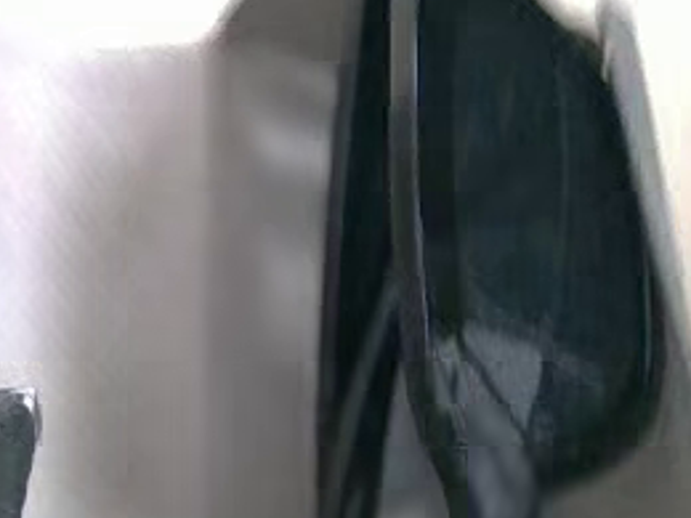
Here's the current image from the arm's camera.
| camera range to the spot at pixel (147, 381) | 11.4 centimeters |
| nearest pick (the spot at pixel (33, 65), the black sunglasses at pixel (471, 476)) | The black sunglasses at pixel (471, 476) |
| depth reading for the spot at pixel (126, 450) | 11.0 centimeters |
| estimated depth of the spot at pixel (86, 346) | 11.3 centimeters |
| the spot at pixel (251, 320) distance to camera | 12.0 centimeters |
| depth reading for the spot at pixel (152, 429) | 11.2 centimeters |
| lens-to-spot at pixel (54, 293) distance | 11.3 centimeters |
